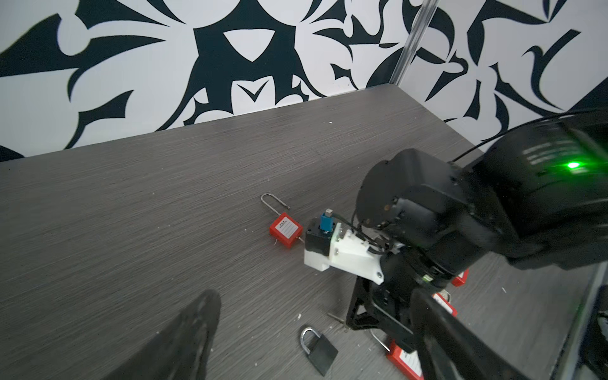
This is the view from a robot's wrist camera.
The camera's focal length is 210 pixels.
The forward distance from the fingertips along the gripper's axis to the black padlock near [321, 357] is 9.0 cm.
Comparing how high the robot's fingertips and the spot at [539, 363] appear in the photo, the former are higher.
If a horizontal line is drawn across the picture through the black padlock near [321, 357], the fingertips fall above it.
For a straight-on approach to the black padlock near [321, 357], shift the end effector 1.5 cm right and 22.8 cm down.
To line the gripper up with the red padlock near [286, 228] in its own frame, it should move 4.0 cm left and 14.2 cm down.
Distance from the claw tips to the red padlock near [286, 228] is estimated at 27.2 cm.
